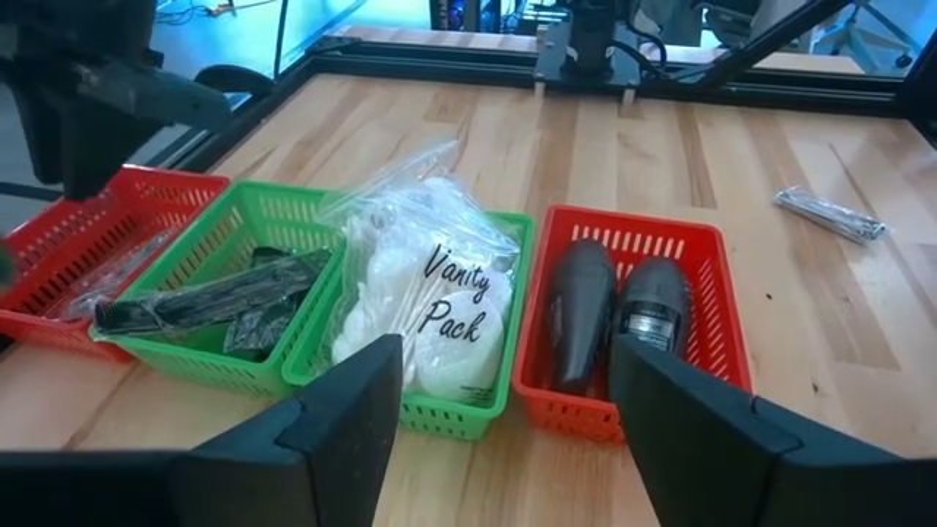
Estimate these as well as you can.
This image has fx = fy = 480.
[request] Where in the image can you see the white Vanity Pack?
[reply] <438, 316>
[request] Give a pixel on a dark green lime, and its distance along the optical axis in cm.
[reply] Can't see any dark green lime.
